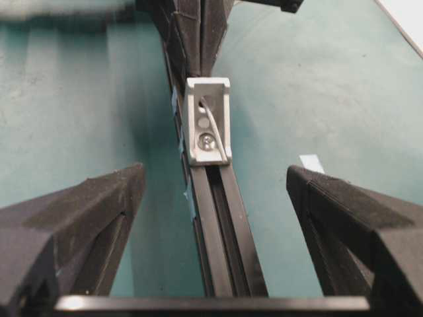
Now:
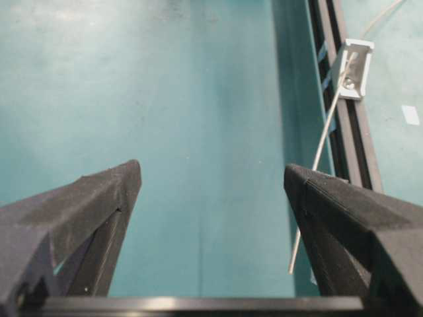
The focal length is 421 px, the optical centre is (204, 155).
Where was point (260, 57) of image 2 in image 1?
[99, 121]
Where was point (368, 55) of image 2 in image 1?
[225, 96]
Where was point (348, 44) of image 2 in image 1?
[192, 85]
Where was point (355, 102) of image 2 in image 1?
[221, 168]
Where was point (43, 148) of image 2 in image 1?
out of view
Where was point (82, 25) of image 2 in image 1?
out of view
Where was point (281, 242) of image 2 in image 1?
out of view
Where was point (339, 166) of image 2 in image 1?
[205, 278]
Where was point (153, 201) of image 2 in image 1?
out of view
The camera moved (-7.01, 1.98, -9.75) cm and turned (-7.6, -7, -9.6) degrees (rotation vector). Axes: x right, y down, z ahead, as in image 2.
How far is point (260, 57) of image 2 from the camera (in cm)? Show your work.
Same point in image 1: (99, 121)
Lens distortion: small
Corrected for the turn = (99, 121) rotated by (7.6, 7, 9.6) degrees = (162, 52)
Shift in x = 162 − 260 = -98 px
Pixels from centre = 162 − 204 = -42 px
Depth = (focal length × move right − pixels from centre × move ahead) / shift = (421 × (-7.01) − (-42) × (-9.75)) / (-98) = (-2951.21 − 409.5) / (-98) = -3360.71 / (-98) = 34.3 cm
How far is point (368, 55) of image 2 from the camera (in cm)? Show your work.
Same point in image 1: (225, 96)
Lens distortion: small
Corrected for the turn = (225, 96) rotated by (7.6, 7, 9.6) degrees = (293, 45)
Shift in x = 293 − 368 = -75 px
Pixels from centre = 293 − 204 = 89 px
Depth = (focal length × move right − pixels from centre × move ahead) / shift = (421 × (-7.01) − 89 × (-9.75)) / (-75) = (-2951.21 − (-867.75)) / (-75) = -2083.46 / (-75) = 27.8 cm
